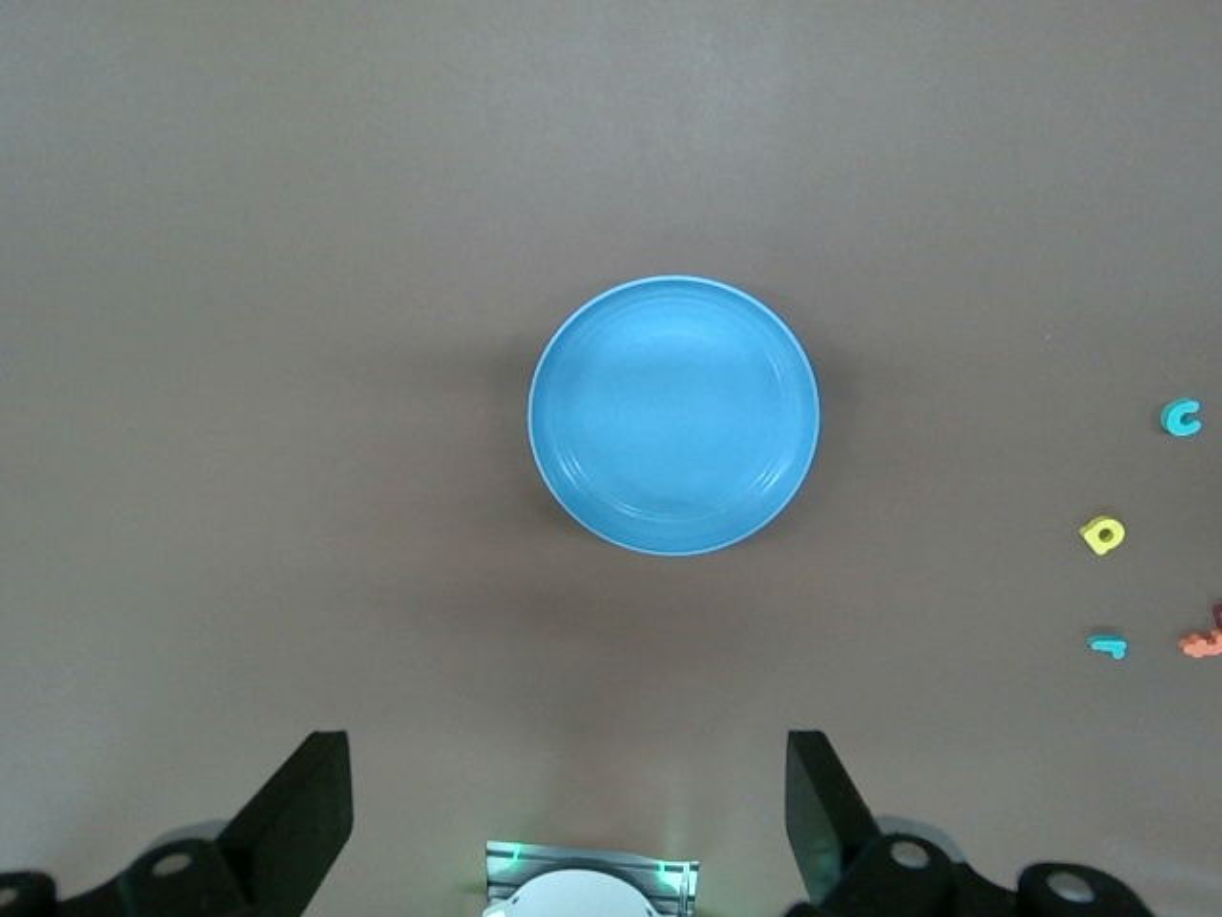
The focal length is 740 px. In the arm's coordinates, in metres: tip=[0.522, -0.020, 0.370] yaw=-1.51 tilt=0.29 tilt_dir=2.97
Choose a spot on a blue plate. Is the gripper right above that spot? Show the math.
Blue plate: at (671, 415)
Where the gripper would land: (637, 360)
Gap right in the image ≈ 0.023 m
Gap up in the image ≈ -0.039 m
Image right, in the arm's axes = (cos(yaw), sin(yaw)) = (cos(-1.51), sin(-1.51)) = (0.061, -0.998)
Image up, in the arm's axes = (-sin(yaw), cos(yaw)) = (0.998, 0.061)
Move = gap right · image right + gap up · image up = 0.023 · (0.061, -0.998) + (-0.039) · (0.998, 0.061) = (-0.038, -0.025) m
Target = tip + move = (0.522, -0.020) + (-0.038, -0.025) = (0.484, -0.045) m
Length of the move = √((-0.038)² + (-0.025)²) = 0.045 m
Lined up (within 0.02 m)? 0.045 ≥ 0.02, so no
